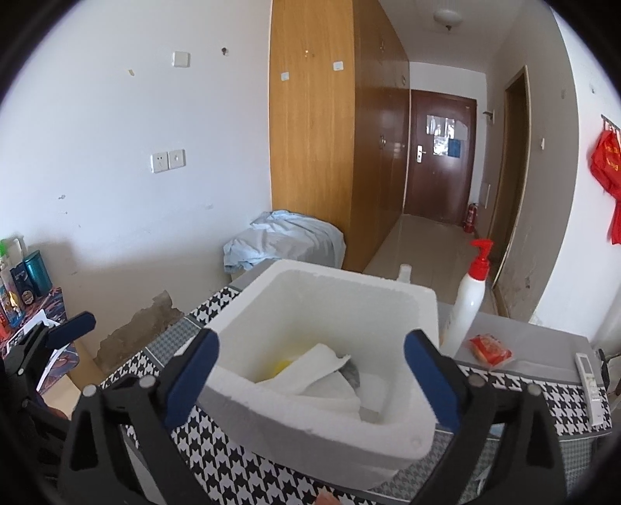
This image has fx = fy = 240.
nearest pick (the white foam box seen at column 326, row 393, the red packet seen at column 491, row 349) = the white foam box
the white pump bottle seen at column 469, row 299 depth value = 10.2 inches
the white cloth seen at column 318, row 363 camera depth = 9.3 inches
the spot at pixel column 434, row 400 depth from viewpoint = 2.9 inches
the spot at pixel column 312, row 177 distance from lens = 55.1 inches
the spot at pixel column 279, row 227 range from camera = 56.8 inches
the red packet seen at column 491, row 349 distance from the white pump bottle seen at column 469, row 299 = 5.4 inches
